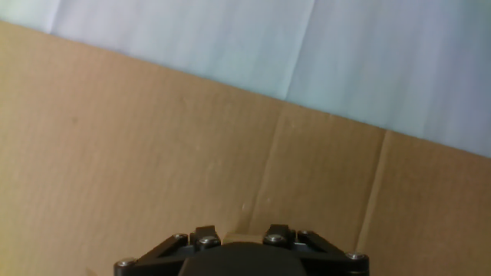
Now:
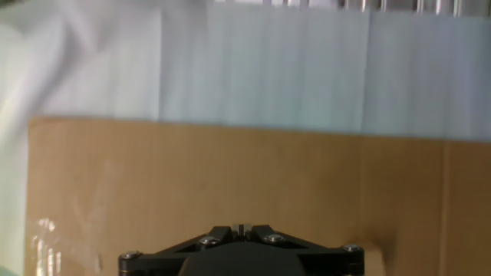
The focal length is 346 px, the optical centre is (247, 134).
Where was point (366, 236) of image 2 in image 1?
[261, 227]
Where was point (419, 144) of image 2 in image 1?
[352, 127]
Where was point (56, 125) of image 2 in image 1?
out of view
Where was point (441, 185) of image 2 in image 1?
[370, 184]
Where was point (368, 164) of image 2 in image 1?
[284, 138]
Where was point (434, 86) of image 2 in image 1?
[387, 62]
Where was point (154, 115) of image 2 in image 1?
[47, 27]
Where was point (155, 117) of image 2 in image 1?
[48, 29]
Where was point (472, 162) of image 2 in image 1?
[417, 164]
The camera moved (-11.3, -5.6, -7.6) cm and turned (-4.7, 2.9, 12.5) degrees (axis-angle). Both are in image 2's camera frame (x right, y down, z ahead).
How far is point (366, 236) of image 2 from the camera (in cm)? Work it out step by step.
Match in image 1: (261, 227)
Lens distortion: small
Corrected for the turn = (261, 227) rotated by (4.7, -2.9, -12.5) degrees = (260, 194)
Shift in x = 260 - 366 = -106 px
Pixels from centre = 260 - 247 = 13 px
Depth = (focal length · move right - pixels from centre · move ahead) / shift = (346 · (-11.3) - 13 · (-7.6)) / (-106) = (-3909.8 - (-98.8)) / (-106) = -3811 / (-106) = 36.0 cm
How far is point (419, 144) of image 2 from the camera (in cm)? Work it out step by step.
Match in image 1: (352, 127)
Lens distortion: small
Corrected for the turn = (352, 127) rotated by (4.7, -2.9, -12.5) degrees = (327, 78)
Shift in x = 327 - 419 = -92 px
Pixels from centre = 327 - 247 = 80 px
Depth = (focal length · move right - pixels from centre · move ahead) / shift = (346 · (-11.3) - 80 · (-7.6)) / (-92) = (-3909.8 - (-608)) / (-92) = -3301.8 / (-92) = 35.9 cm
